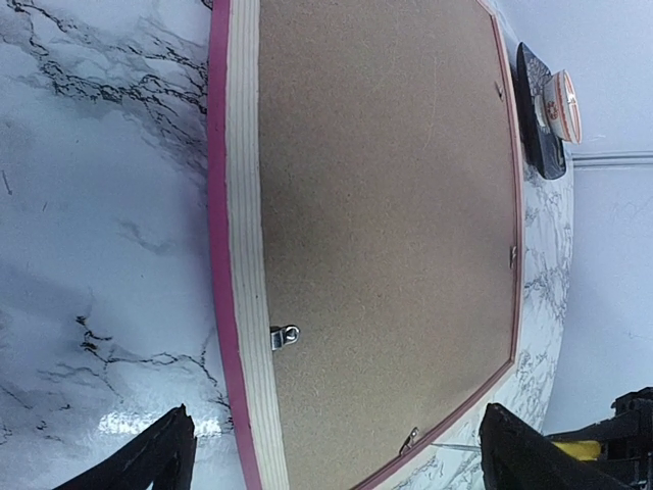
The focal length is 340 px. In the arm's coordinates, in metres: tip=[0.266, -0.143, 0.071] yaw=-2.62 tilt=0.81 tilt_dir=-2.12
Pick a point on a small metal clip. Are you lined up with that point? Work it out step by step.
Small metal clip: at (282, 336)
Where the gripper would land if lowered straight down: (255, 381)
Error right in the image ~ 0.018 m
Error up in the image ~ 0.014 m
Image right, in the arm's axes = (cos(yaw), sin(yaw)) = (cos(-2.62), sin(-2.62)) = (-0.867, -0.498)
Image up, in the arm's axes = (-sin(yaw), cos(yaw)) = (0.498, -0.867)
Move = error right * image right + error up * image up = 0.018 * (-0.867, -0.498) + 0.014 * (0.498, -0.867) = (-0.009, -0.021) m
Target = tip + move = (0.266, -0.143) + (-0.009, -0.021) = (0.257, -0.164) m
Length of the move = sqrt((-0.009)**2 + (-0.021)**2) = 0.023 m
Lined up (within 0.02 m)? 0.023 >= 0.02, so no
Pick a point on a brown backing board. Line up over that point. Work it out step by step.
Brown backing board: at (391, 230)
Where the gripper would land if lowered straight down: (255, 381)
Error right in the image ~ 0.093 m
Error up in the image ~ 0.058 m
Image right, in the arm's axes = (cos(yaw), sin(yaw)) = (cos(-2.62), sin(-2.62)) = (-0.867, -0.498)
Image up, in the arm's axes = (-sin(yaw), cos(yaw)) = (0.498, -0.867)
Move = error right * image right + error up * image up = 0.093 * (-0.867, -0.498) + 0.058 * (0.498, -0.867) = (-0.052, -0.097) m
Target = tip + move = (0.266, -0.143) + (-0.052, -0.097) = (0.214, -0.240) m
Length of the move = sqrt((-0.052)**2 + (-0.097)**2) = 0.110 m
Lined up before the move (within 0.02 m)? 0.110 >= 0.02, so no
